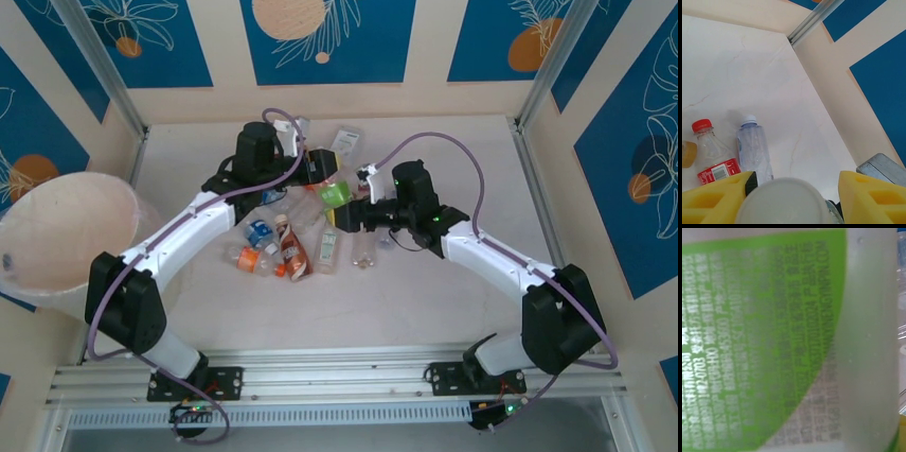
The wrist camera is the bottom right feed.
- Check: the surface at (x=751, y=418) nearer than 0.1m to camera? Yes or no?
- yes
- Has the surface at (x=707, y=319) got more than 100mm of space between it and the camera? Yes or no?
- no
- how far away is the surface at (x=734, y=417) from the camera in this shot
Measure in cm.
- 4.9cm
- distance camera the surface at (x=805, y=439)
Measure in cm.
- 4.9cm
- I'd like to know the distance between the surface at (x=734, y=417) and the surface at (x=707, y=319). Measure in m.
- 0.019m
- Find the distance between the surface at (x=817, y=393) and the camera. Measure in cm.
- 4.9cm
